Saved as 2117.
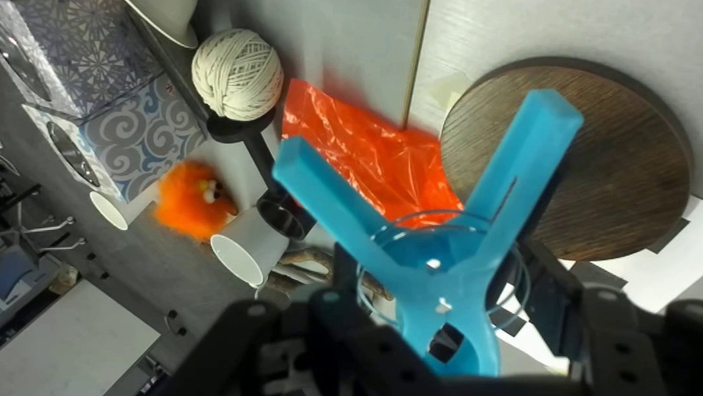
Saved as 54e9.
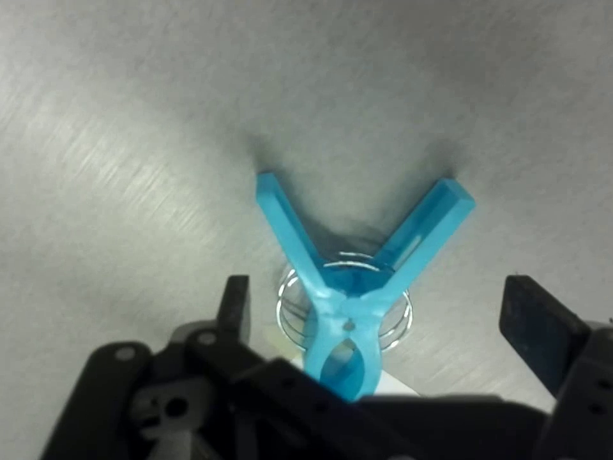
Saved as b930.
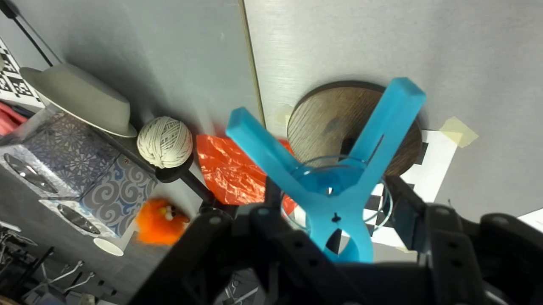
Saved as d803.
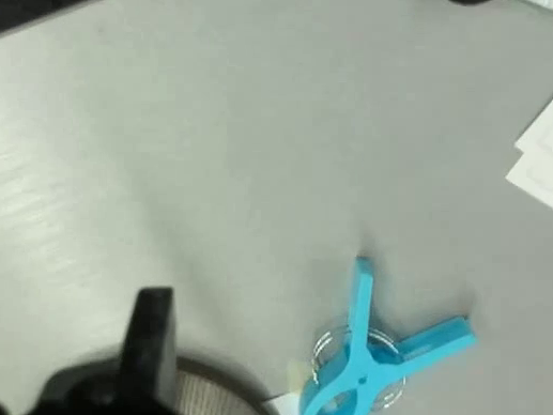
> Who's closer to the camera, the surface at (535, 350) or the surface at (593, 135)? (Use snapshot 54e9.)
The surface at (535, 350).
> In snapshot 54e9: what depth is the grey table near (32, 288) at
Approximately 0.192 meters.
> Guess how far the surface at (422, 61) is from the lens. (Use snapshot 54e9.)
Approximately 0.160 meters.
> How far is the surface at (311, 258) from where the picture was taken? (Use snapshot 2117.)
Approximately 0.641 meters.
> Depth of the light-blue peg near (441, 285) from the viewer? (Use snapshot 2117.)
Approximately 0.163 meters.
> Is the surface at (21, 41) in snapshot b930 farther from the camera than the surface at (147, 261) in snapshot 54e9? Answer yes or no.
Yes.
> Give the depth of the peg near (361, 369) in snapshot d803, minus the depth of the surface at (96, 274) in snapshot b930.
-4.497 meters.
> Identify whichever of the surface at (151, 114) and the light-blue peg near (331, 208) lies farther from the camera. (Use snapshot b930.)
The surface at (151, 114).
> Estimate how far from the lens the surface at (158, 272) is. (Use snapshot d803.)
Approximately 0.450 meters.
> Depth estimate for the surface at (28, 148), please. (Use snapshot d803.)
Approximately 0.422 meters.
